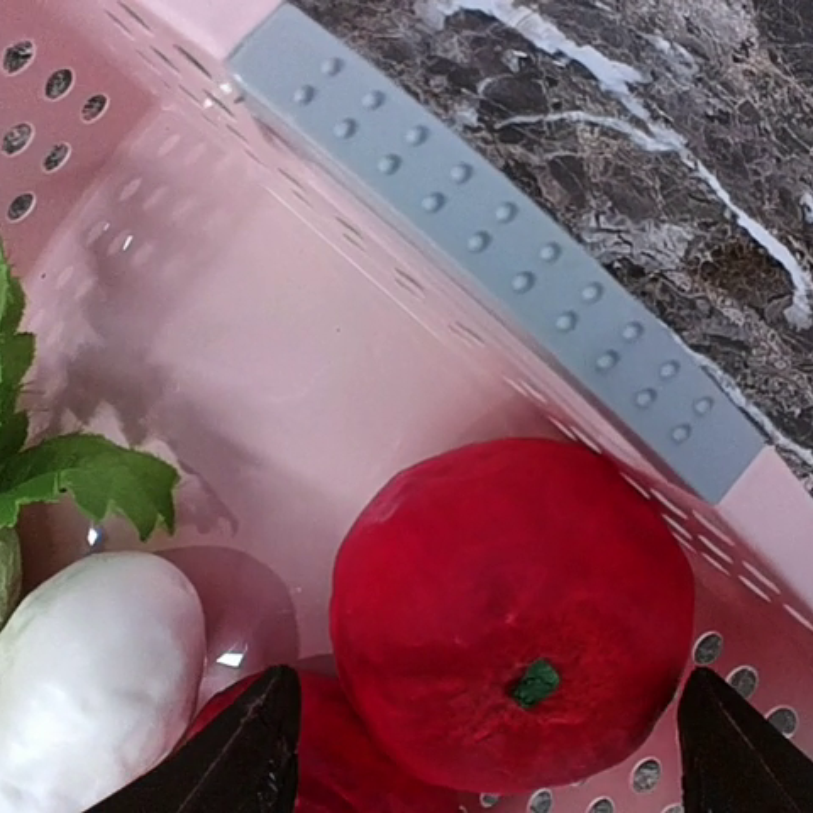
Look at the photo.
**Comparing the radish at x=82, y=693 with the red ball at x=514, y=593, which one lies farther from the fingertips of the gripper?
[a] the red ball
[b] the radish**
[b]

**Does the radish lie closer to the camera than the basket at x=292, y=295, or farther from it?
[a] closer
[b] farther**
[a]

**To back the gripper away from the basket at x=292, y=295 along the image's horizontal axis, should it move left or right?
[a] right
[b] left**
[a]

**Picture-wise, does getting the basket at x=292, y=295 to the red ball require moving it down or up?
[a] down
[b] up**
[a]

